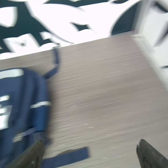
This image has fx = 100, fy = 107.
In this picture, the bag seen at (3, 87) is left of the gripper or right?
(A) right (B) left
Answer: (B)
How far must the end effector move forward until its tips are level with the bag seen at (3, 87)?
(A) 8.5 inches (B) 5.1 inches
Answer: (A)
